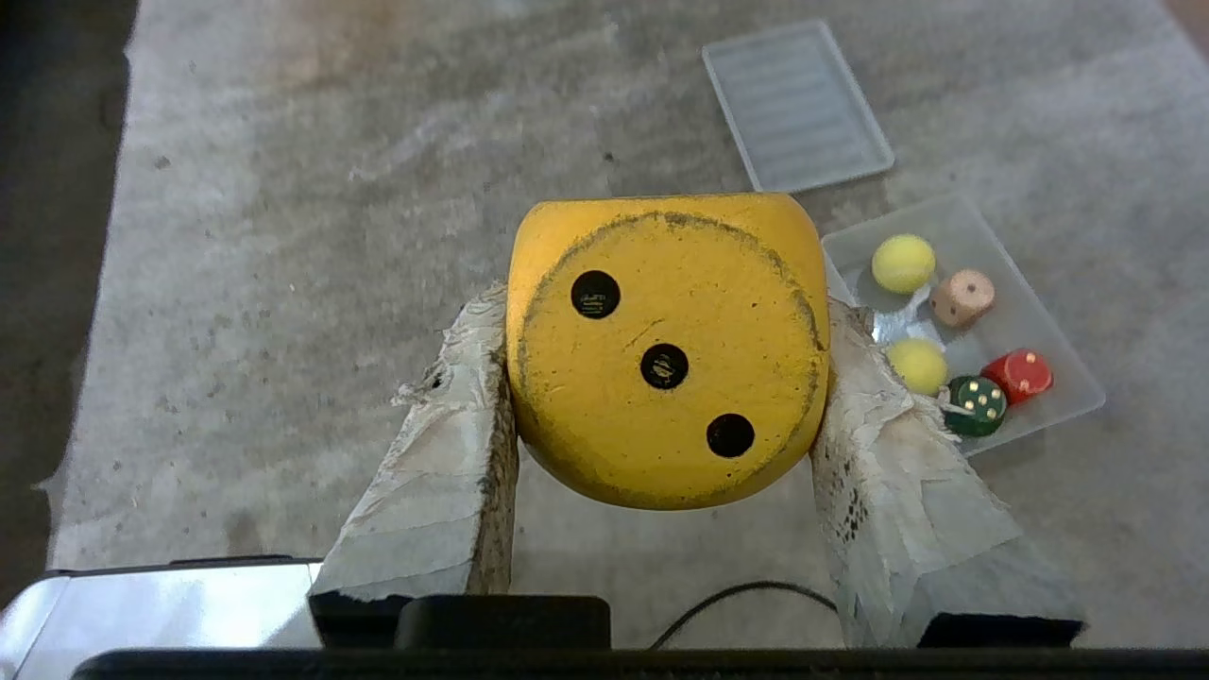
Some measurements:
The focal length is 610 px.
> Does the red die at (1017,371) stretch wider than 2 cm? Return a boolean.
true
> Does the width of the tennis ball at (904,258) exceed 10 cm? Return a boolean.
false
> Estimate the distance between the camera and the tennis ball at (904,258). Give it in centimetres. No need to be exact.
66
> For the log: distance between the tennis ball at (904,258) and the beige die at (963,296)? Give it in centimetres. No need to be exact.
7
